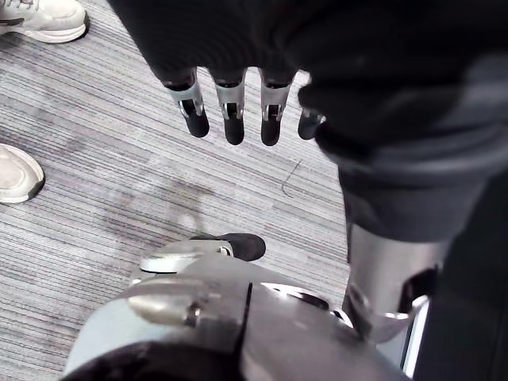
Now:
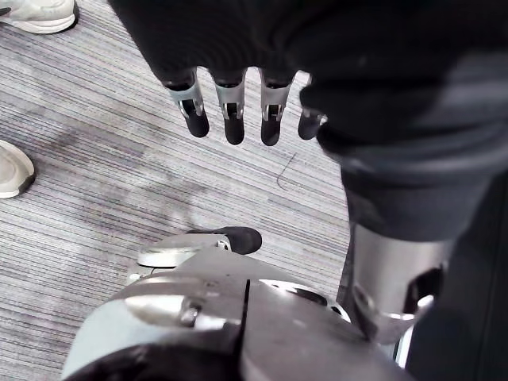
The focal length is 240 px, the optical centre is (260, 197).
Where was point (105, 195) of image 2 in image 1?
[111, 201]
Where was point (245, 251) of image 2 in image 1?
[249, 257]
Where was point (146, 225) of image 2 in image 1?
[150, 231]
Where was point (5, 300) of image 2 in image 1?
[12, 302]
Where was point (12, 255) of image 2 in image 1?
[20, 258]
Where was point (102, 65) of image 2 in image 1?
[111, 73]
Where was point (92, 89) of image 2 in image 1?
[101, 96]
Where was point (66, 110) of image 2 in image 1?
[75, 117]
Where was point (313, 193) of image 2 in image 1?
[318, 200]
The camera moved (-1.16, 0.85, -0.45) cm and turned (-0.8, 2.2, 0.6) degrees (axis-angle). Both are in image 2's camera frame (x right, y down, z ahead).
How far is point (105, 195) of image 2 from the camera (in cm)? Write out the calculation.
Match in image 1: (111, 201)
Lens distortion: small
Corrected for the turn = (111, 201) rotated by (0.8, -2.2, -0.6) degrees = (98, 199)
Disparity in x = 98 - 105 = -7 px, too small to triangulate
Depth by eye ≈ 51.5 cm
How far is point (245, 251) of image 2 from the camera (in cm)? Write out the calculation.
Match in image 1: (249, 257)
Lens distortion: small
Corrected for the turn = (249, 257) rotated by (0.8, -2.2, -0.6) degrees = (240, 254)
Disparity in x = 240 - 245 = -5 px, too small to triangulate
Depth by eye ≈ 57.1 cm
